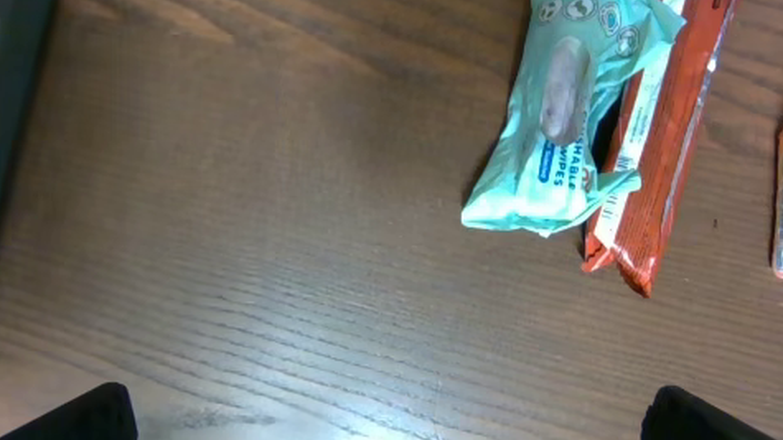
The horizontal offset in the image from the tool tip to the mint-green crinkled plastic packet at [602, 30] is 9.0cm right.
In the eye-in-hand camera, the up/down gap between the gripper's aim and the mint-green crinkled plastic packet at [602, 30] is 4.8cm up.
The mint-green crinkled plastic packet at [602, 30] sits 22.0cm from the camera.
